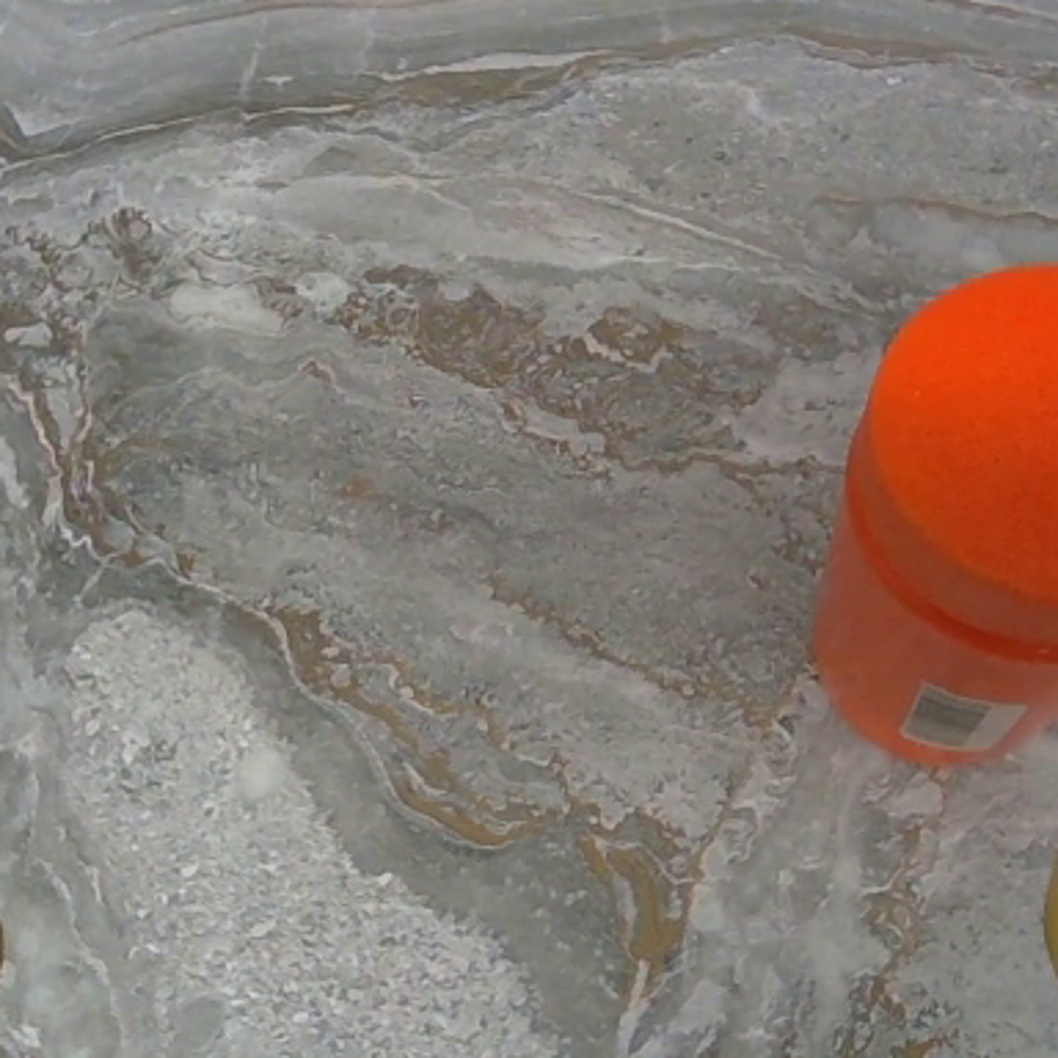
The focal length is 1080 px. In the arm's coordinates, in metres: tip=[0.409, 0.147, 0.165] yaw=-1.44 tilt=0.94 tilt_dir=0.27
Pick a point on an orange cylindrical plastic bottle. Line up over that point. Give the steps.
Orange cylindrical plastic bottle: at (1018, 533)
Going straight down, the gripper lands at: (663, 975)
Gap right in the picture ≈ 0.058 m
Gap up in the picture ≈ 0.044 m
Picture right, in the arm's axes = (cos(yaw), sin(yaw)) = (cos(-1.44), sin(-1.44)) = (0.130, -0.991)
Picture up, in the arm's axes = (-sin(yaw), cos(yaw)) = (0.991, 0.130)
Move = gap right * picture right + gap up * picture up = 0.058 * (0.130, -0.991) + 0.044 * (0.991, 0.130) = (0.051, -0.052) m
Target = tip + move = (0.409, 0.147) + (0.051, -0.052) = (0.460, 0.095) m
Length of the move = sqrt(0.051^2 + (-0.052)^2) = 0.073 m
Lined up before moving (within 0.02 m)? 0.073 >= 0.02, so no
